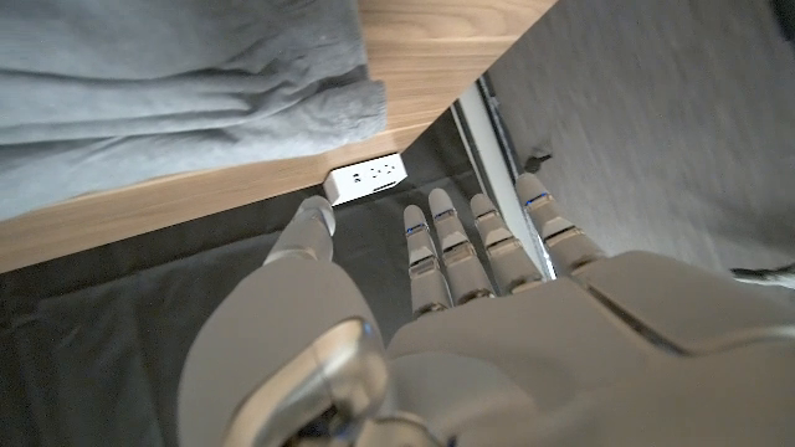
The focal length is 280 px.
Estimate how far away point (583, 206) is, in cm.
146.4
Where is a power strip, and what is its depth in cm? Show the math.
Location: (354, 180)
Endpoints: (326, 190), (404, 165)
Size in pixels = sqrt((404 - 326)^2 + (190 - 165)^2) = 82 px
Physical size ≈ 14.9 cm
Depth = focal length * physical size / size in pixels = 280 * 14.9 / 82 = 50.9 cm
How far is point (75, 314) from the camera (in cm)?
34.7
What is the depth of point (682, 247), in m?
1.203
